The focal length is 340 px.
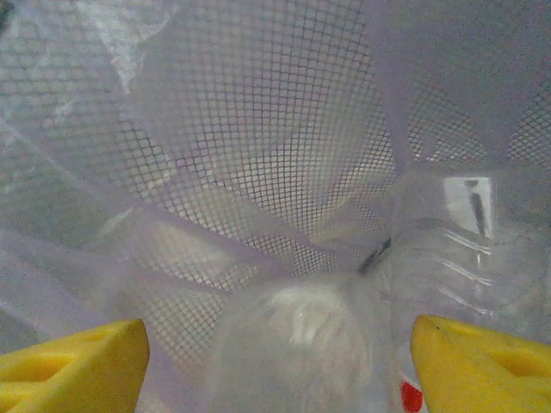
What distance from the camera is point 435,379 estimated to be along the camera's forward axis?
82mm

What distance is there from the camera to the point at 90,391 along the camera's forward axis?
0.221 ft

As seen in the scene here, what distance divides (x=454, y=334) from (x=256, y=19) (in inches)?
7.03

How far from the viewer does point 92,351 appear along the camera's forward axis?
7.1cm

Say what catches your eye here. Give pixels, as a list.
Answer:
- clear bottle [293, 345]

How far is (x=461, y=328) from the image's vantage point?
81 millimetres

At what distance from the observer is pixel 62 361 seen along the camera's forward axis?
7.1cm

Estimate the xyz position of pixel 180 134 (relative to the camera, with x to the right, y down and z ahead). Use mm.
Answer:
(-60, -45, 209)

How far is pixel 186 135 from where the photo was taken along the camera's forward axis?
0.686ft

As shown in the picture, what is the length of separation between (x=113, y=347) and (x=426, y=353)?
0.253 ft

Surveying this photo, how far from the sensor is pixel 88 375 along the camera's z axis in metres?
0.067

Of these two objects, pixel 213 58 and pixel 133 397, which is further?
pixel 213 58

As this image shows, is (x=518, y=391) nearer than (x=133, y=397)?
Yes

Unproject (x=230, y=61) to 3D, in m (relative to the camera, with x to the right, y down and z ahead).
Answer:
(-0.027, -0.085, 0.196)

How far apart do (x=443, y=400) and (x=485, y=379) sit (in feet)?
0.066

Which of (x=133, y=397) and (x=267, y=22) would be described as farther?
(x=267, y=22)

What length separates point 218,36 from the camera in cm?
19.6

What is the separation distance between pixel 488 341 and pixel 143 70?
0.731ft
